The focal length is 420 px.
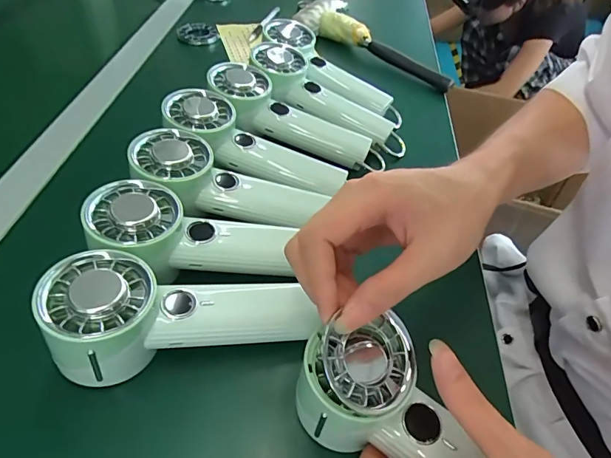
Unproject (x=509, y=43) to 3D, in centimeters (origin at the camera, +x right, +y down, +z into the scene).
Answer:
(67.5, -61.5, 136.4)

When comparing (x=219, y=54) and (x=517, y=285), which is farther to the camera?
(x=219, y=54)

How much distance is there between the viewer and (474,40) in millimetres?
1507

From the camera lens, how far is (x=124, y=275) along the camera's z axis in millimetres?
275

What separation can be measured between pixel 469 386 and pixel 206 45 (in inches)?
22.21

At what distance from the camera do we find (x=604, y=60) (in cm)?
32.6

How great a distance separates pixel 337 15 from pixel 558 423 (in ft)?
1.89

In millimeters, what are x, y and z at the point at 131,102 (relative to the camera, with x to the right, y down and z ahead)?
(-205, -150, 512)

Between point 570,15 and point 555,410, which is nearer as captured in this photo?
point 555,410

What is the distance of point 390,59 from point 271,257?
0.41 metres

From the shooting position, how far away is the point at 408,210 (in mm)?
225

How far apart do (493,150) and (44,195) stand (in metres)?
0.38

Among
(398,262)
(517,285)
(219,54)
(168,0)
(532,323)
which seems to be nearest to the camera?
(398,262)

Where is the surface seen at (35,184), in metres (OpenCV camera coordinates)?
(-0.262, -0.044, 0.425)

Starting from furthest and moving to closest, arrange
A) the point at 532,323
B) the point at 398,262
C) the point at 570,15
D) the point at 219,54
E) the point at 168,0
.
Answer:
1. the point at 570,15
2. the point at 168,0
3. the point at 219,54
4. the point at 532,323
5. the point at 398,262

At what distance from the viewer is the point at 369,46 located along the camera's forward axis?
23.77 inches

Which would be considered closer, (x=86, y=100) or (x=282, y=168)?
(x=282, y=168)

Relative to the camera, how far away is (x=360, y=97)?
484mm

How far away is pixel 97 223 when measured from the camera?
29.2 centimetres

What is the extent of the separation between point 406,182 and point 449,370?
0.10 metres

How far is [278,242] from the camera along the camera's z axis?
1.086 ft

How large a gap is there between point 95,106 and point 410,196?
44.4 cm

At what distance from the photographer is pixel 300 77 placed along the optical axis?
0.47 meters
